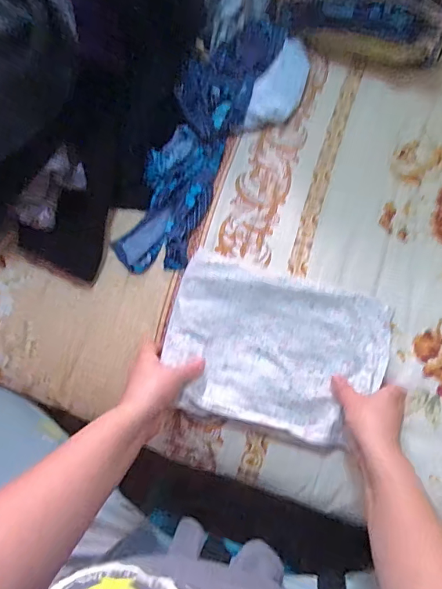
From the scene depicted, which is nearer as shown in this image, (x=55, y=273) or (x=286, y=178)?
(x=55, y=273)

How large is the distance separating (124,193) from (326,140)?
0.307 meters

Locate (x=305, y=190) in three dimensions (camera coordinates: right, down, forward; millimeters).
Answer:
(120, -148, 643)

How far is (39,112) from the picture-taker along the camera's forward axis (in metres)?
0.525

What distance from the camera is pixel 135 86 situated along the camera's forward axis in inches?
23.36

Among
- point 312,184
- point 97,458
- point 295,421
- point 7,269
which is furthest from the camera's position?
point 312,184

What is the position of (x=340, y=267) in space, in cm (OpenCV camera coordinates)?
(15.8, -3.6, 60.2)

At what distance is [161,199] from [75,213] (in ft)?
0.375

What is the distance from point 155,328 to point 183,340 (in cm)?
4.8

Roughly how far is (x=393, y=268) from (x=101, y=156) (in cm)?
40.9

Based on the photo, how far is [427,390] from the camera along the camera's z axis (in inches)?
21.45

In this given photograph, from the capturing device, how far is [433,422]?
53.4cm

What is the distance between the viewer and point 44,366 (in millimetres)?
557

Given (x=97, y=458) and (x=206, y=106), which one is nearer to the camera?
(x=97, y=458)

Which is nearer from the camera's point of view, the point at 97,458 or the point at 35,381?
the point at 97,458

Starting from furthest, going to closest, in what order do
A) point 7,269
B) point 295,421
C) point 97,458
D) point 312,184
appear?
point 312,184, point 7,269, point 295,421, point 97,458

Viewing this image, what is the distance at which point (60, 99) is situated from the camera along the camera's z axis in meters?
0.529

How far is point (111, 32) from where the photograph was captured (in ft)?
1.794

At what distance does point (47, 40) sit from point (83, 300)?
0.967 ft

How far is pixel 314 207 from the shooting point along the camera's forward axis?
633 millimetres

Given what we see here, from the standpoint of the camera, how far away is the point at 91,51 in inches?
20.98

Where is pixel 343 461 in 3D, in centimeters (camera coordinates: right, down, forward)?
(14.2, 19.2, 52.4)

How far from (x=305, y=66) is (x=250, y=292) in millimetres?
380
